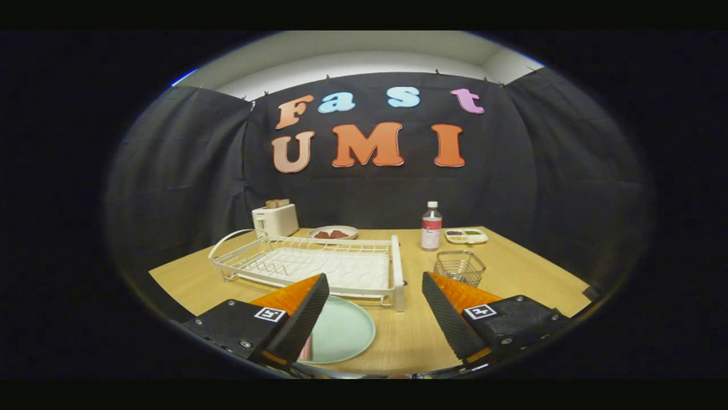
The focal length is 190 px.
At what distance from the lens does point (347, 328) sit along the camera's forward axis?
0.732 feet

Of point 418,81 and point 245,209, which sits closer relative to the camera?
point 418,81

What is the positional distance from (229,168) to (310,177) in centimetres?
57.7

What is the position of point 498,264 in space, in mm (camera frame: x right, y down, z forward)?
(348, 158, 390)

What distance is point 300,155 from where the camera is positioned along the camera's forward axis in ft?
2.989

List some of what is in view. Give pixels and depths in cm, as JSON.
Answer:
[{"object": "divided snack tray", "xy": [466, 236], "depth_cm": 63.4}, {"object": "pale green plate", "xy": [343, 331], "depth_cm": 21.6}, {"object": "bottle", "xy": [431, 226], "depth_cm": 52.5}, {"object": "white dish rack", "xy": [397, 269], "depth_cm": 26.8}, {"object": "wooden table", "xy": [409, 336], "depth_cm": 20.7}, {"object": "white toaster", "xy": [276, 219], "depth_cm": 65.5}]

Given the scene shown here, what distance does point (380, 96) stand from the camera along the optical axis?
79.0cm

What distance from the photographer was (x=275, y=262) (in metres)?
0.475

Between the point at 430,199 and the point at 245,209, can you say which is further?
the point at 245,209

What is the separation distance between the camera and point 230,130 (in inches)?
32.69

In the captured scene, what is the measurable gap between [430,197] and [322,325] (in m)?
0.766

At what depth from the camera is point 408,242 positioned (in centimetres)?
65.8

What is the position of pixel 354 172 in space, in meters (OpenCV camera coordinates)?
(-0.065, -0.220, 0.880)

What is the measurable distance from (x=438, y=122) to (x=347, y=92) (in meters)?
0.518

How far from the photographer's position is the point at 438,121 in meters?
0.768

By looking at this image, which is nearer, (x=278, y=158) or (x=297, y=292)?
(x=297, y=292)

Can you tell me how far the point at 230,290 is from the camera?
0.956 ft

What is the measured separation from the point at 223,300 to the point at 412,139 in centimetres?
96.4
